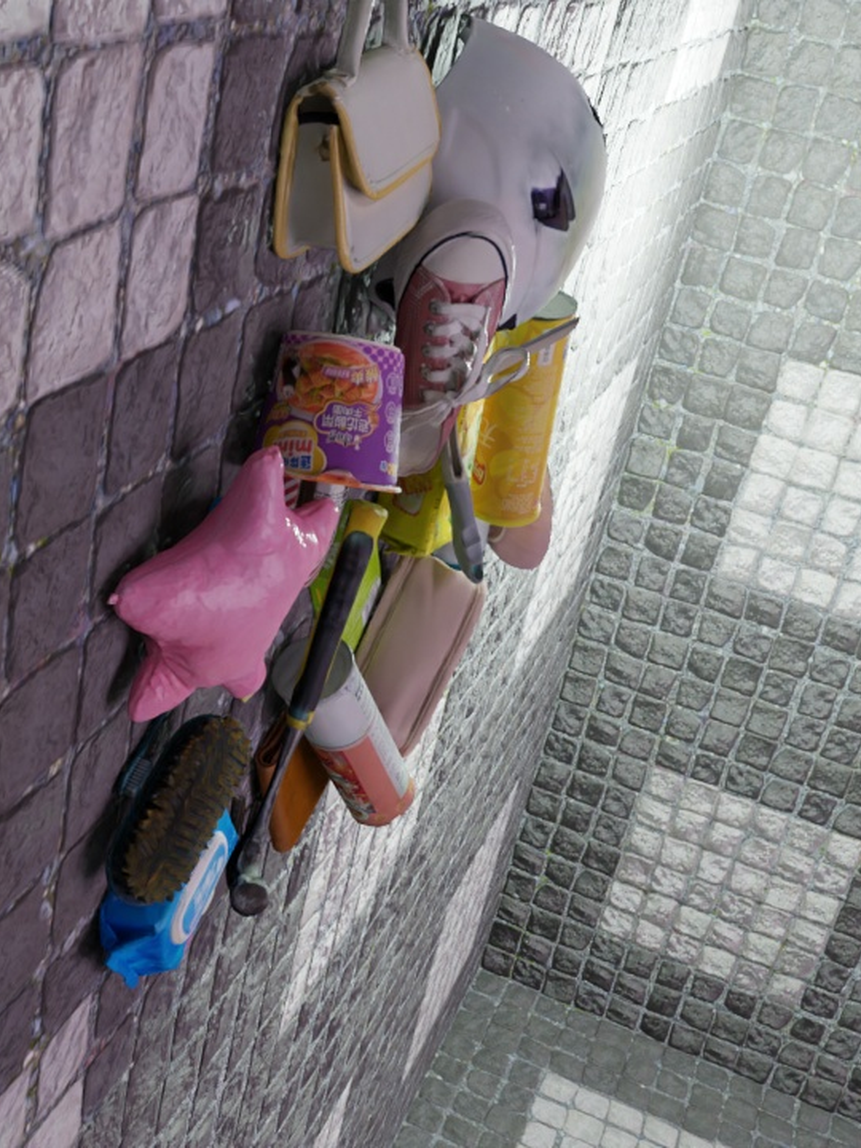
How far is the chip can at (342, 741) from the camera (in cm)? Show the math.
Edge pixels: (291, 639), (403, 813)
Actual size across the view ≈ 18.3 cm
Apparent size = √((403 - 291)² + (813 - 639)²) = 207 px
Focal length ≈ 1460 px
Distance = focal length × actual size / apparent size = 1460 × 18.3 / 207 = 129.1 cm
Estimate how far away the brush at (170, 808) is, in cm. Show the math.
Edge pixels: (231, 717), (128, 900)
Actual size across the view ≈ 14.5 cm
Apparent size = √((231 - 128)² + (900 - 717)²) = 210 px
Distance = focal length × actual size / apparent size = 1460 × 14.5 / 210 = 100.8 cm
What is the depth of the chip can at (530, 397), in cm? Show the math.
Edge pixels: (556, 294), (513, 528)
Actual size across the view ≈ 21.5 cm
Apparent size = √((556 - 513)² + (528 - 294)²) = 238 px
Distance = focal length × actual size / apparent size = 1460 × 21.5 / 238 = 131.9 cm
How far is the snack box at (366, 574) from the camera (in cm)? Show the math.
Edge pixels: (386, 512), (342, 638)
Actual size across the view ≈ 12.0 cm
Apparent size = √((386 - 342)² + (638 - 512)²) = 133 px
Distance = focal length × actual size / apparent size = 1460 × 12.0 / 133 = 131.7 cm
